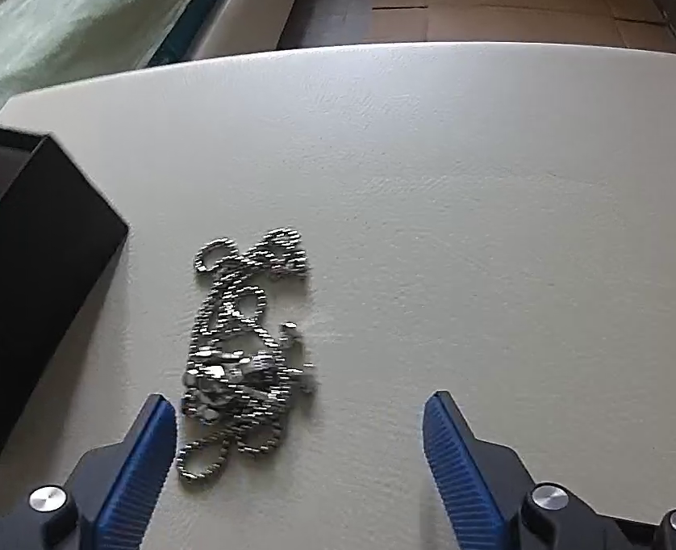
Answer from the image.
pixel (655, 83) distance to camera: 0.18 meters
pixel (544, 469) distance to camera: 0.12 meters
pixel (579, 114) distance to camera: 0.18 meters
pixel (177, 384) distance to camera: 0.16 meters
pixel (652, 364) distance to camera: 0.13 meters
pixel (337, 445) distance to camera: 0.14 meters
